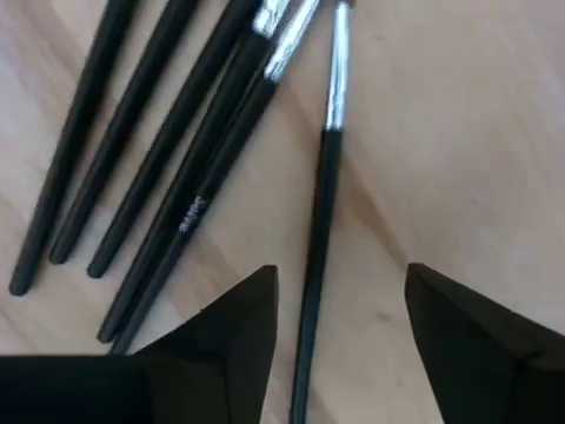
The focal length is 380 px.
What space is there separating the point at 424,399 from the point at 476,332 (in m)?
0.069

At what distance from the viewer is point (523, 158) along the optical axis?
0.102m

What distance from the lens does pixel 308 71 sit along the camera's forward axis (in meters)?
0.102

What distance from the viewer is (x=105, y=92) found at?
10.8 cm

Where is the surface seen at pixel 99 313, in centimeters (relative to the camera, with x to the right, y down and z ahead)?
(-5.8, 3.2, 12.4)

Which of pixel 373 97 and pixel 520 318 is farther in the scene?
pixel 373 97

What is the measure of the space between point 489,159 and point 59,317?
140 millimetres

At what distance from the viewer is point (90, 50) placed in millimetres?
105

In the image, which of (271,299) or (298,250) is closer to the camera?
(271,299)

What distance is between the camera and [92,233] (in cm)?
11.8

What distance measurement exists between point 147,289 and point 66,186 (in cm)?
3.8

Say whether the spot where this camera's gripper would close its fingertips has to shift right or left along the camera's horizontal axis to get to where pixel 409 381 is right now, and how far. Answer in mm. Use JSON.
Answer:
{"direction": "right", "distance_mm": 25}

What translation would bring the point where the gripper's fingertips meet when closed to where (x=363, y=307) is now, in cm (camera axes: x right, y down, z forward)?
(0.8, 1.0, 0.7)

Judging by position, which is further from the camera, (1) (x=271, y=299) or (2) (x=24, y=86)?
(2) (x=24, y=86)

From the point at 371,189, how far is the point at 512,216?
1.64 inches

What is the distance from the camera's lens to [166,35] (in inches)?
3.98

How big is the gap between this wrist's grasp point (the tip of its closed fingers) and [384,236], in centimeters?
1.8

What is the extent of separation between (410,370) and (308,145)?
3.08 inches

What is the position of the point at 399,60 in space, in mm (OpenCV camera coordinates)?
(31, -40, 99)

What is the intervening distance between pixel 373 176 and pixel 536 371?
65 millimetres

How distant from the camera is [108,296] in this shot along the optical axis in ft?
0.400

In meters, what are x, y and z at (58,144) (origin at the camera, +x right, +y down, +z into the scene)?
(-0.063, -0.019, 0.111)

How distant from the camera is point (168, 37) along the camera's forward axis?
101 mm

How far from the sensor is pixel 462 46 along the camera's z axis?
97mm

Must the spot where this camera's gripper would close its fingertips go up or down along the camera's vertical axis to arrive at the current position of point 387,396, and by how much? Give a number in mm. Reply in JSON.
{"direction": "down", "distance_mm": 41}

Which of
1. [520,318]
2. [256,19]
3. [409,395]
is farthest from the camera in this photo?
[409,395]

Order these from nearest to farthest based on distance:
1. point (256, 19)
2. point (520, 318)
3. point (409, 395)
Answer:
point (520, 318), point (256, 19), point (409, 395)
